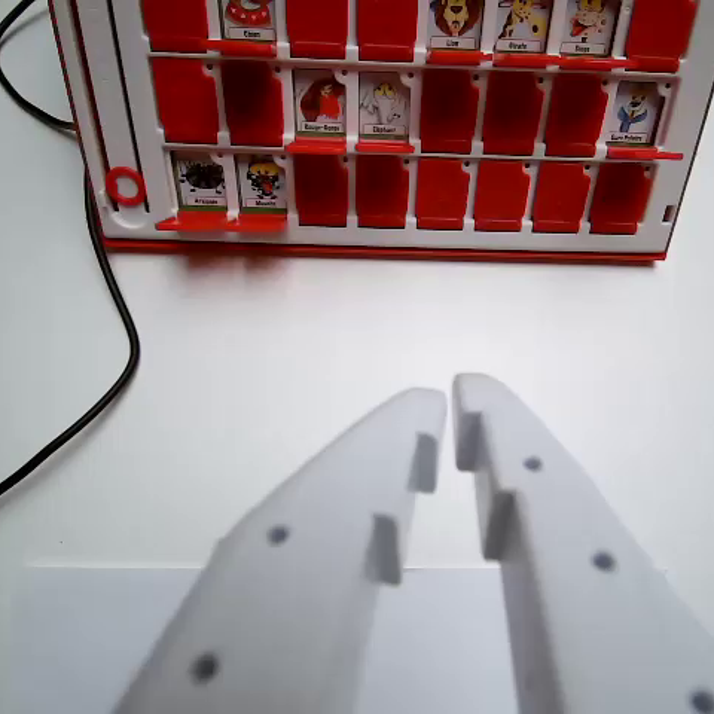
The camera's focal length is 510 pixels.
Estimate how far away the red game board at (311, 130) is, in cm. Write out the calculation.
Physical size: about 30.1 cm
Opposite edges: (79, 130), (699, 130)
Size in pixels = 699 - 79 = 620 px
Depth = focal length * physical size / size in pixels = 510 * 30.1 / 620 = 24.8 cm
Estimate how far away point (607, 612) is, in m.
0.05
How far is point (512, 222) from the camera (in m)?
0.28
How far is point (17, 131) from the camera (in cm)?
30.3
